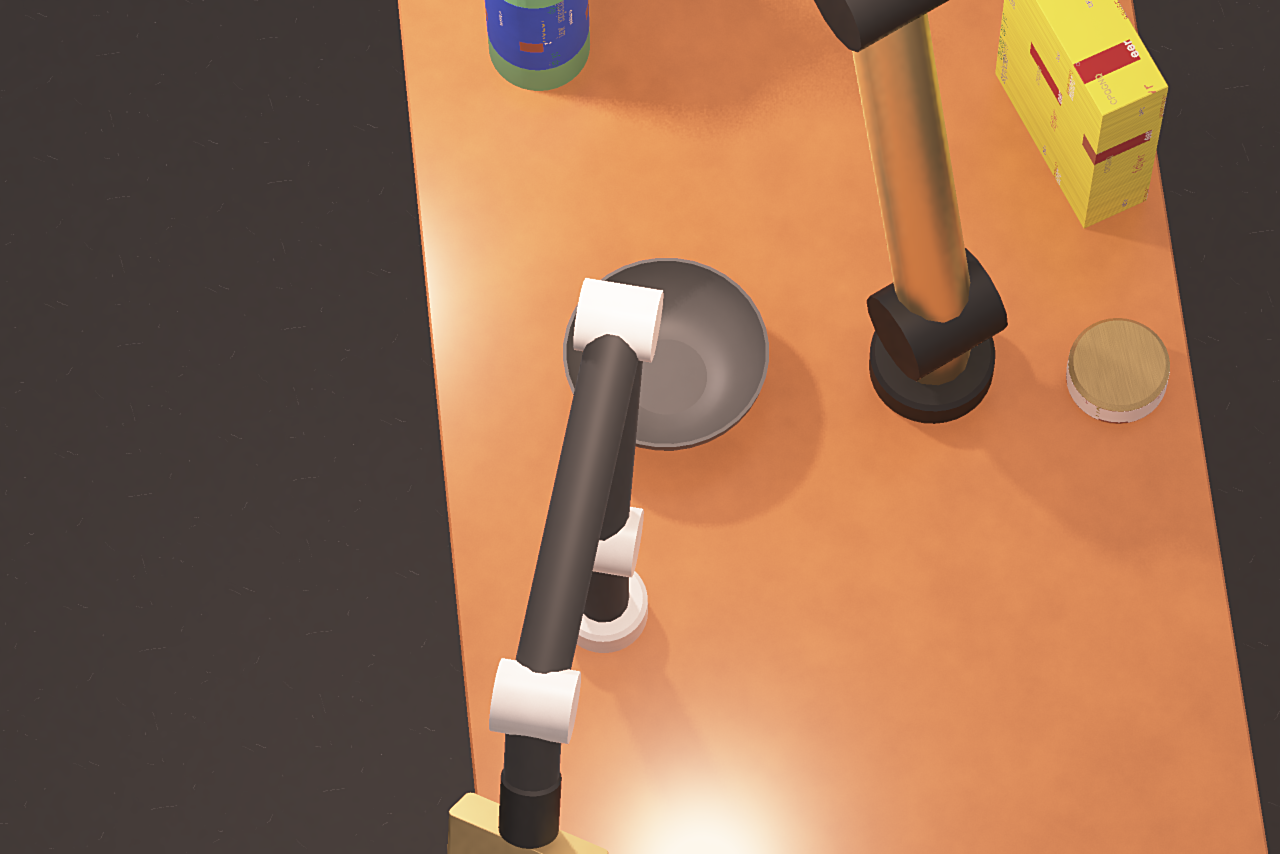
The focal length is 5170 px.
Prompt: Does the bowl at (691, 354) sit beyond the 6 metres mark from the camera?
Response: no

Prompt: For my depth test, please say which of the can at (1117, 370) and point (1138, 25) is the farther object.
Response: Probably point (1138, 25).

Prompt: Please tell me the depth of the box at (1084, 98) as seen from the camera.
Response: Depth: 4.22 metres.

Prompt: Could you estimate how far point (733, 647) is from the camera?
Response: That's 4.25 metres.

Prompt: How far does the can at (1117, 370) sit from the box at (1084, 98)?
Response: They're about 0.24 metres apart.

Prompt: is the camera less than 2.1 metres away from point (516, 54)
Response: no

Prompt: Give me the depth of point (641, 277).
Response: Approximately 4.34 metres.

